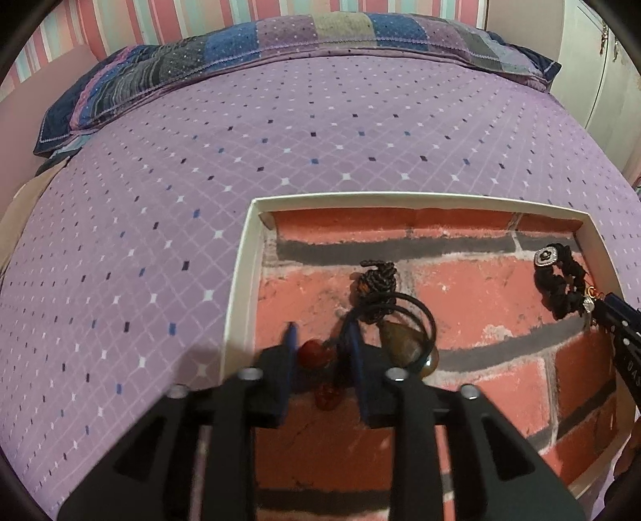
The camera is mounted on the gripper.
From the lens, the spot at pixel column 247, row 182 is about 211 millimetres away.
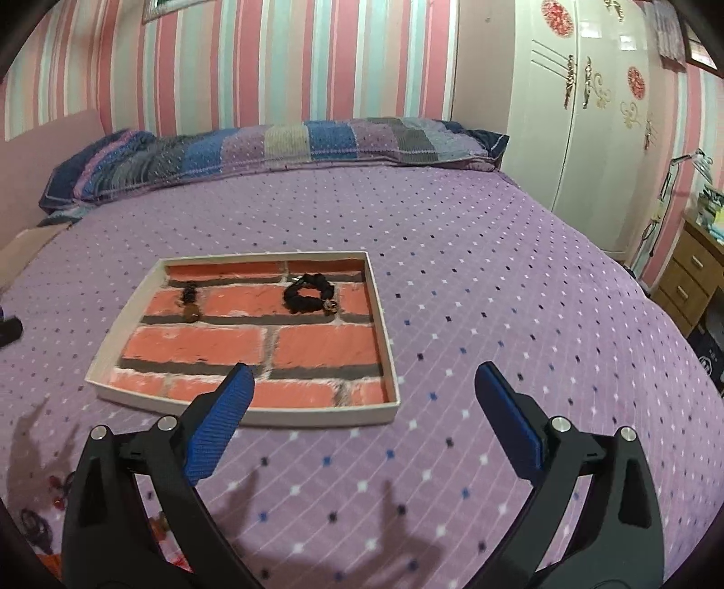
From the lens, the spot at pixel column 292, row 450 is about 204 millimetres away.
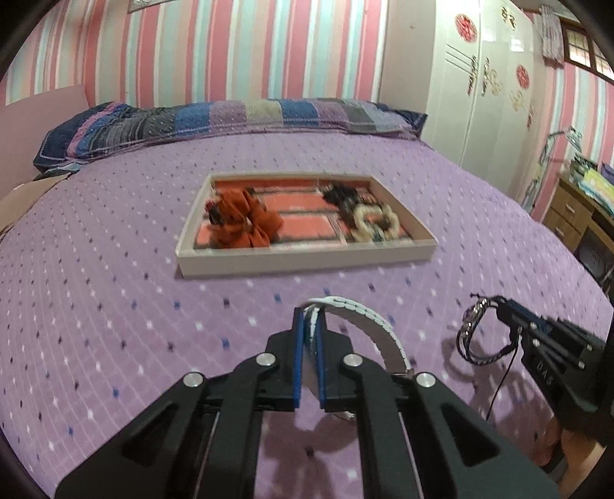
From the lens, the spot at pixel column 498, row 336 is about 197 millimetres away.
